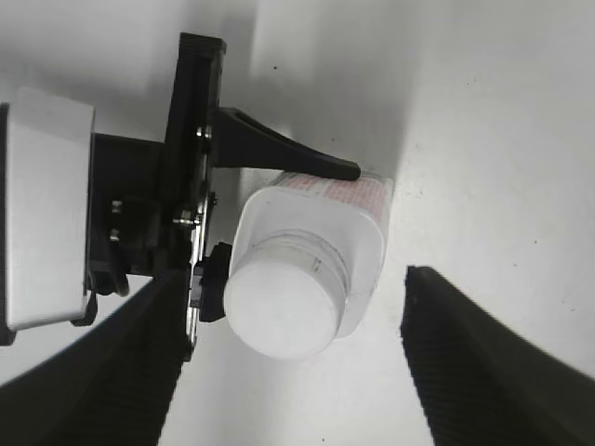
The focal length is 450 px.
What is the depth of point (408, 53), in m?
0.228
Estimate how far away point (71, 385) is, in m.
0.071
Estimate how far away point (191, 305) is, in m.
0.226
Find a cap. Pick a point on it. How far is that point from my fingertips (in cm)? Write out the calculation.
Where the fingertips would meet: pixel (295, 301), depth ≈ 12.1 cm
Cap: pixel (278, 311), depth ≈ 14.2 cm
Ahead = object depth − fingertip depth = 14.2 − 12.1 = 2.1 cm
Right of the fingertips ≈ -0.5 cm
Down from the fingertips ≈ 0.8 cm
Total distance = √(ahead² + right² + down²) = √(2.1² + (-0.5)² + 0.8²) = 2.3 cm
